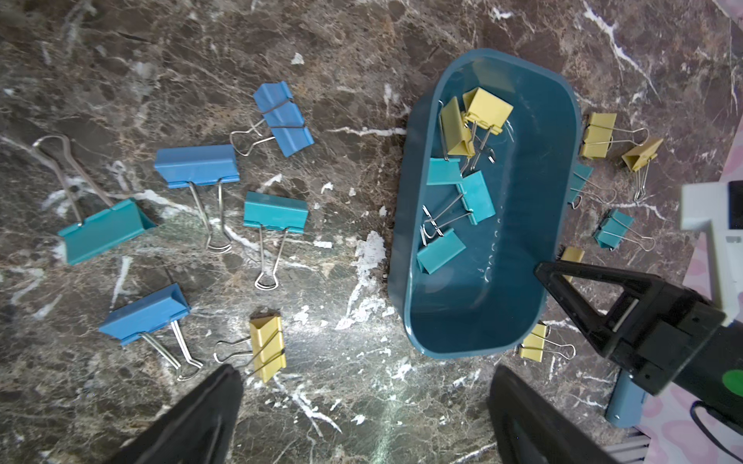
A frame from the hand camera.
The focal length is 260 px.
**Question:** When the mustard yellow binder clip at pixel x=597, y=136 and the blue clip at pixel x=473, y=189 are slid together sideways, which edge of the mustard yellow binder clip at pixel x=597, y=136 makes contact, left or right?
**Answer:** left

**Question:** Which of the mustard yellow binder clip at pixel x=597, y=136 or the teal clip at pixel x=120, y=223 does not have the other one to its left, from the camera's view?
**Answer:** the teal clip

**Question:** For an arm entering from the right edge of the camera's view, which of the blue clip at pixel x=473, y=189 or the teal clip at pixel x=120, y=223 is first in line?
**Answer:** the blue clip

